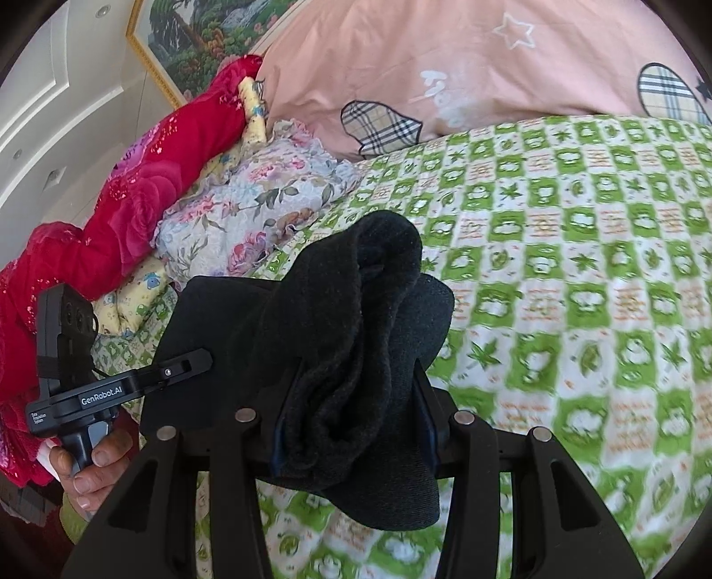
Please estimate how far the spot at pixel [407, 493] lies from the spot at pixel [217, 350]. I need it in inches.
6.3 inches

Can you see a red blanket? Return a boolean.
true

